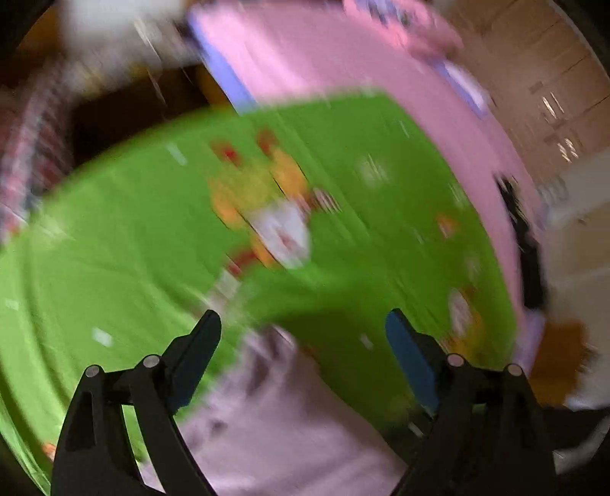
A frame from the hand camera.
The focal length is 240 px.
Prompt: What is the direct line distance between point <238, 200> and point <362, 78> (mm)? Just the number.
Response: 549

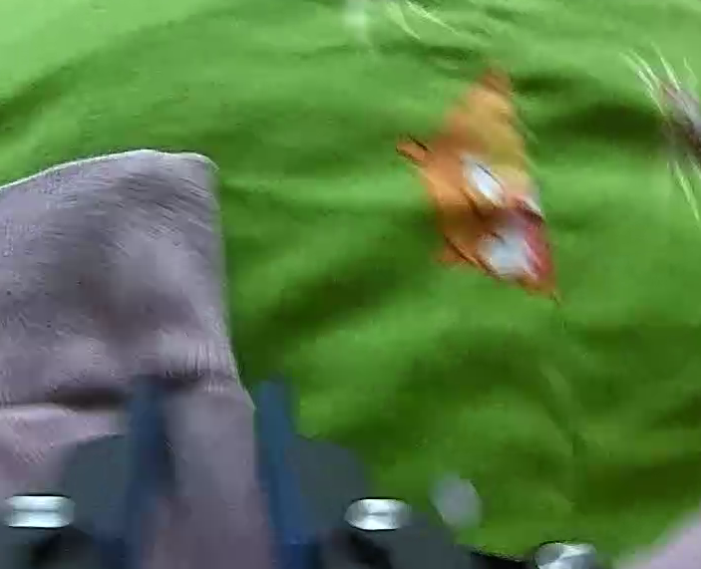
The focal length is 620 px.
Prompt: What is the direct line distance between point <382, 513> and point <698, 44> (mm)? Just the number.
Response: 189

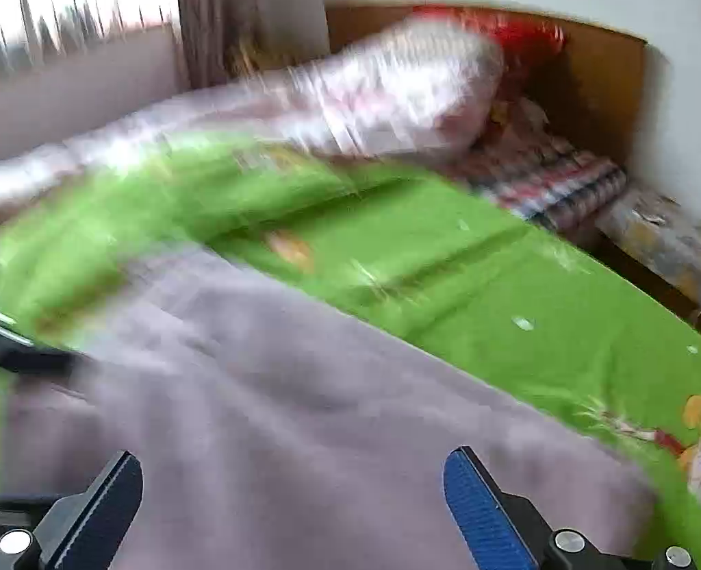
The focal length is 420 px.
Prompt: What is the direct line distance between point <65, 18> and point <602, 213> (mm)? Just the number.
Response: 2335

